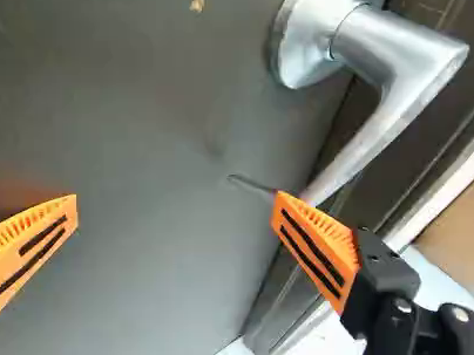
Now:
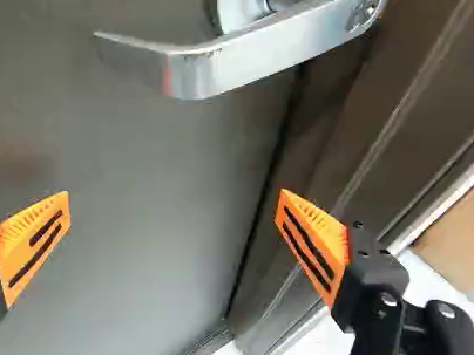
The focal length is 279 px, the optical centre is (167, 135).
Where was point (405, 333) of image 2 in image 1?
on the gripper
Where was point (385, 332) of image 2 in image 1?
on the gripper
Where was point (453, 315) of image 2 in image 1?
on the gripper
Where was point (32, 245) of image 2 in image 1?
moved
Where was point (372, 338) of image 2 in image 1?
on the gripper
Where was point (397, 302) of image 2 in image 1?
on the gripper
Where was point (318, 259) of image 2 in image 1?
on the gripper
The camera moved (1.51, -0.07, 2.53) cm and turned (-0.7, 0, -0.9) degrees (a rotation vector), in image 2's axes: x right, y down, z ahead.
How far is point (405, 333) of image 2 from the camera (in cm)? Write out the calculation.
Same point in image 1: it moves with the camera, so can't triangulate
Depth by eye ≈ 10.0 cm
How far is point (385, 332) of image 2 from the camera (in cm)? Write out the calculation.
Same point in image 1: it moves with the camera, so can't triangulate
Depth by eye ≈ 9.2 cm
